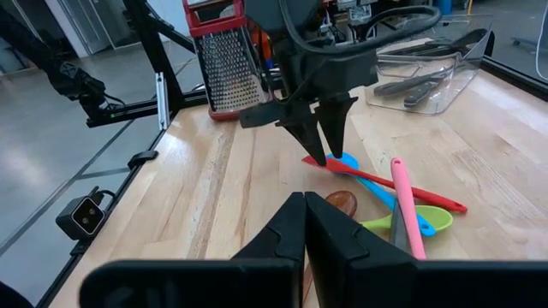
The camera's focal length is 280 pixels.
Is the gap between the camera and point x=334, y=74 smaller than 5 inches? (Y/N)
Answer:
N
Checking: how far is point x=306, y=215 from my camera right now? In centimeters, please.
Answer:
In this image, the depth of point x=306, y=215 is roughly 8.4 centimeters.
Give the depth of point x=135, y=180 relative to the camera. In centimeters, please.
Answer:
The depth of point x=135, y=180 is 52.1 centimeters.
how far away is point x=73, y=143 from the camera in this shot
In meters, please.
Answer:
Point x=73, y=143 sits 3.175 meters from the camera.
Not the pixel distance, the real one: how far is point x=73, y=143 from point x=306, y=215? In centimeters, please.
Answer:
The vector from point x=73, y=143 to point x=306, y=215 has a length of 388.7 centimeters.
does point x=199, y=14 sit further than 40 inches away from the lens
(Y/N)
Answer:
N
